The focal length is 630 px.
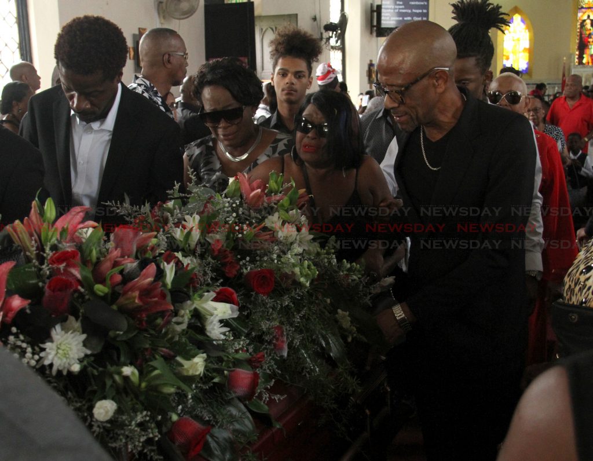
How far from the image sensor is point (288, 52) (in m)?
4.08

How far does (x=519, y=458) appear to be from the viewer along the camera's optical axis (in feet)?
2.31

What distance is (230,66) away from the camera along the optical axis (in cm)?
306

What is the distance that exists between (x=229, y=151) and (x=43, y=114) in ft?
2.90

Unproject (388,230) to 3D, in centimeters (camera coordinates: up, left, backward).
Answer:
(0, -39, -265)

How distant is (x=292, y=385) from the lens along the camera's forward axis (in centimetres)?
189

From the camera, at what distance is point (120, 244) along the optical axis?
161 cm

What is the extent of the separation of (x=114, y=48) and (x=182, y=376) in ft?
5.62

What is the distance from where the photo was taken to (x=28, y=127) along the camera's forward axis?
2967 mm

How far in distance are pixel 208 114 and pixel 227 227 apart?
1.16 metres

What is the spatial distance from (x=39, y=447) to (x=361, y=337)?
69.1 inches

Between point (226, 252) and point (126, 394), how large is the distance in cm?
67

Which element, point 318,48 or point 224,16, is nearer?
point 318,48

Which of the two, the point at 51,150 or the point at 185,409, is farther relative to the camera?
the point at 51,150

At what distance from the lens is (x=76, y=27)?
2609mm

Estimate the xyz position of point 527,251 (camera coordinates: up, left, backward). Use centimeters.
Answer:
(-9, -98, -269)

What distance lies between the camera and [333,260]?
2271 mm

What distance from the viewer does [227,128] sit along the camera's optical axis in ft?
10.0

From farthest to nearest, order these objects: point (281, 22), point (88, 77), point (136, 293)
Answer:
1. point (281, 22)
2. point (88, 77)
3. point (136, 293)

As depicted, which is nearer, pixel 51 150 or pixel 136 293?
pixel 136 293

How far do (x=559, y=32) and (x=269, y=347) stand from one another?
2842cm

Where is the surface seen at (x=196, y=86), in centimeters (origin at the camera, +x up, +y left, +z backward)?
(71, 49, -310)

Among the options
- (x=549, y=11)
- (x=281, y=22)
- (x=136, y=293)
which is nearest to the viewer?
(x=136, y=293)
